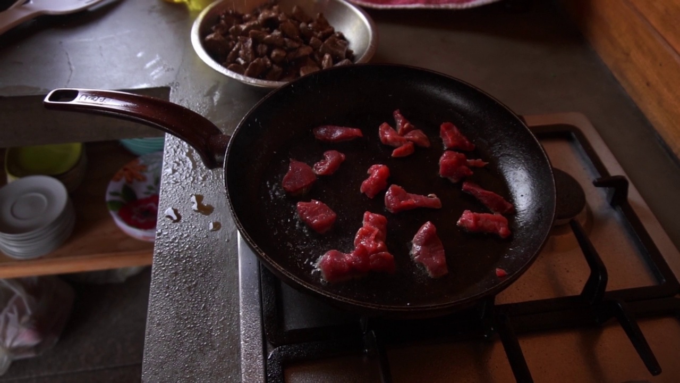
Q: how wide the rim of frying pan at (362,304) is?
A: ~242 mm
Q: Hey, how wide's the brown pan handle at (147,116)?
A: ~25 mm
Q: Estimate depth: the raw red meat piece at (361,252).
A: ~491 mm
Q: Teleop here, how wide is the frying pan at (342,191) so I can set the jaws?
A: ~234 mm
